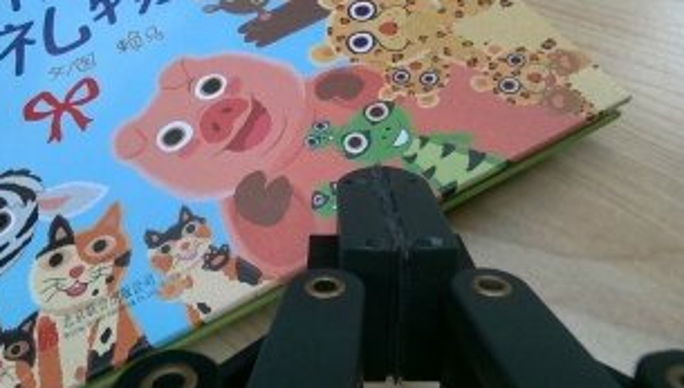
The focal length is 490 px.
In this picture, how far from the camera is the surface at (384, 88)?
Answer:
about 12.1 cm
In this picture, how far from the camera is the surface at (256, 128)?
Answer:
about 11.9 cm
In this picture, how far from the camera is the surface at (644, 57)?
Answer:
about 14.8 cm
In this picture, how far from the camera is the surface at (169, 346)?
Answer:
about 9.3 cm
In this picture, how far from the camera is the surface at (263, 41)?
Answer:
about 14.1 cm
